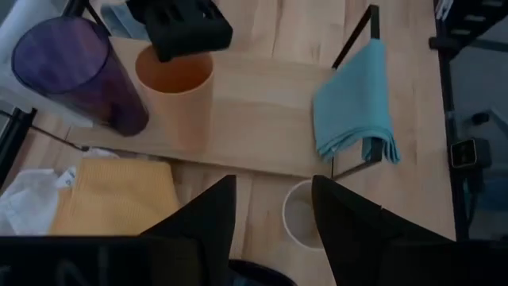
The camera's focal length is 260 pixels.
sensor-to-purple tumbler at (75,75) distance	11.8 inches
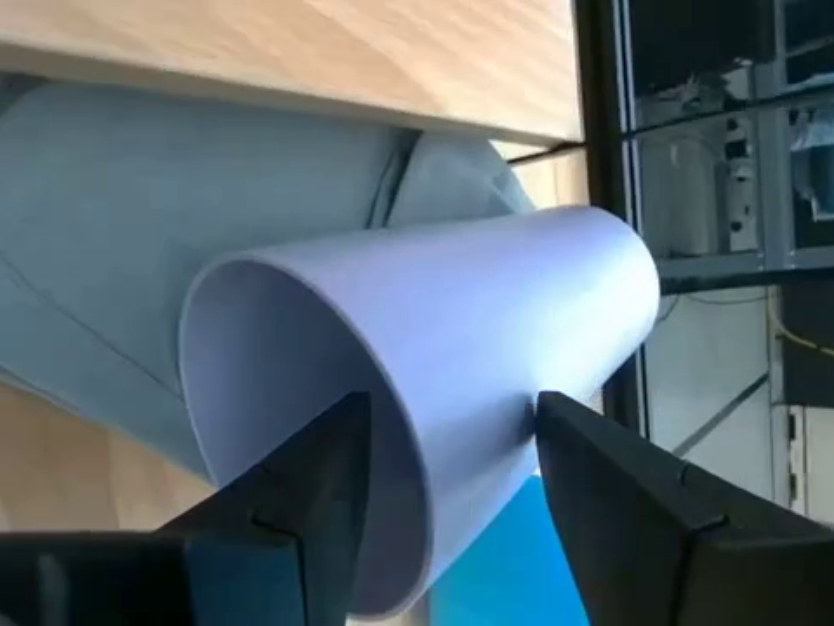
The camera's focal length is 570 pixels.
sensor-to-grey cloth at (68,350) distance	4.6 inches
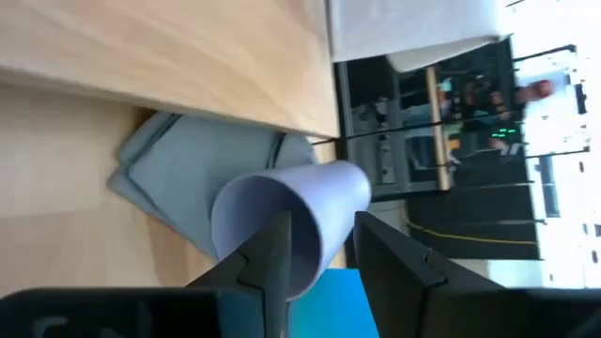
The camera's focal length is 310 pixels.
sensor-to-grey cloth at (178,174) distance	6.9 inches
